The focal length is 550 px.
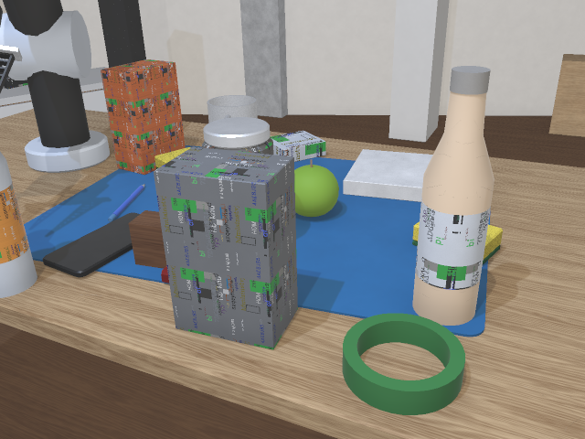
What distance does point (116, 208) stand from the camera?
2.548 feet

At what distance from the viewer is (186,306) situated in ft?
1.676

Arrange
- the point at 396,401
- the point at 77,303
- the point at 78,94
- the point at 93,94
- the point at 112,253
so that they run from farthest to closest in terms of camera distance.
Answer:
1. the point at 93,94
2. the point at 78,94
3. the point at 112,253
4. the point at 77,303
5. the point at 396,401

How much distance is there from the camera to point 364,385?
43.1cm

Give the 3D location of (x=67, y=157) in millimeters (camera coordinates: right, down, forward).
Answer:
(-371, -102, 909)

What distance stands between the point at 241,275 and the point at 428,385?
17.4 cm

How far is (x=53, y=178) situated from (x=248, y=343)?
55.3 cm

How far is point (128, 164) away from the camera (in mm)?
904

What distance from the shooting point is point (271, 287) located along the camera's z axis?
469mm

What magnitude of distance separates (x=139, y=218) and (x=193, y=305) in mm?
164

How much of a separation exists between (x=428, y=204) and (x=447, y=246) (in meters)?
0.041

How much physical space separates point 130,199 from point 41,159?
0.746 ft

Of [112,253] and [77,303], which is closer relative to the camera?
[77,303]

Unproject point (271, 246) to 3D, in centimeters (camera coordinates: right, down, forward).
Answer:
(-1.7, 2.2, 45.8)

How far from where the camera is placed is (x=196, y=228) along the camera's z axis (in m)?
0.468

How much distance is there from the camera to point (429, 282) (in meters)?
0.510

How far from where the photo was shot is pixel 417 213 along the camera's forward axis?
0.740 meters

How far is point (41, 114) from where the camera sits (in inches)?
35.63

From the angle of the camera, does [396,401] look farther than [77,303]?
No

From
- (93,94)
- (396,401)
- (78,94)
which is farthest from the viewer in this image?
(93,94)

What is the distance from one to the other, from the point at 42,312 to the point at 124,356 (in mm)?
111

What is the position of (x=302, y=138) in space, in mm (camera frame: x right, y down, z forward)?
(17, -141, 962)

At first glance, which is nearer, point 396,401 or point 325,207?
point 396,401
